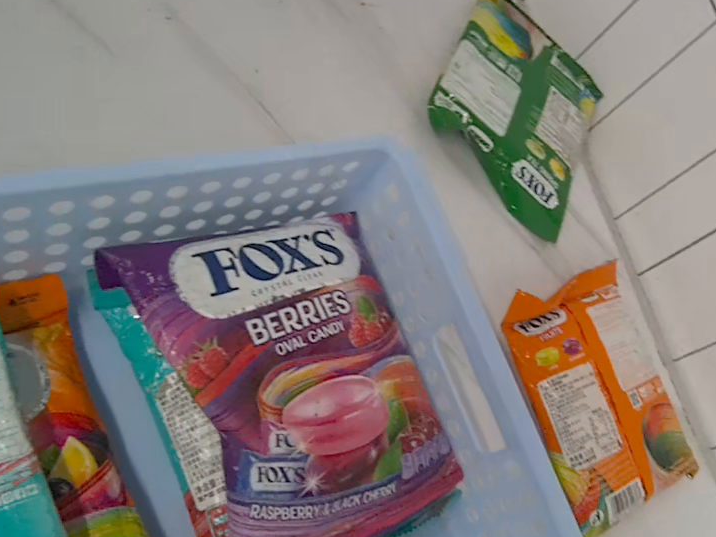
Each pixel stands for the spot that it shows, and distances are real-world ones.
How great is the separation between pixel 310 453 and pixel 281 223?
11.6 cm

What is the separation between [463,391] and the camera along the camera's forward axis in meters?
0.347

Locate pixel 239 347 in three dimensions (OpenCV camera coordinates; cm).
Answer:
(-4.8, 3.4, 30.5)

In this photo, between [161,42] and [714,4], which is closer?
[161,42]

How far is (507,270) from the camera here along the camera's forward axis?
1.554ft

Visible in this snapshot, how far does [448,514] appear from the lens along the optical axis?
372 millimetres

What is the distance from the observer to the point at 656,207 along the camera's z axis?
1.802 ft

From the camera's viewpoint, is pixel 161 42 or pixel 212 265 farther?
pixel 161 42

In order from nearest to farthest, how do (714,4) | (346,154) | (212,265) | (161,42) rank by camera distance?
(212,265), (346,154), (161,42), (714,4)

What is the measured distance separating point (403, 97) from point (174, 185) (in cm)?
23.6

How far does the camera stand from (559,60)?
0.574m

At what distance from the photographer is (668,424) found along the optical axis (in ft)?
1.472

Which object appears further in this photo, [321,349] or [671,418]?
[671,418]

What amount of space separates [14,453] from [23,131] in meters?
0.163

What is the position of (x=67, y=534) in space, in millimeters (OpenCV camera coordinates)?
(-112, 101, 286)

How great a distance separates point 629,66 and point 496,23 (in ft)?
0.394

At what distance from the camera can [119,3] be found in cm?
42.9

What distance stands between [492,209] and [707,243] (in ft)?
0.613

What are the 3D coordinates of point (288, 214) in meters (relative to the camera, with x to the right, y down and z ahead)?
(-0.031, -0.024, 0.359)

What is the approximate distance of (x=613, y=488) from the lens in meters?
0.404

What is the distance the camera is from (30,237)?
296 mm

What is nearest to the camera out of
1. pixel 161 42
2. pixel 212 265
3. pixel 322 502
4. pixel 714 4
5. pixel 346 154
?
pixel 322 502

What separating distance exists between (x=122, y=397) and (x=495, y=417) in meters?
0.177
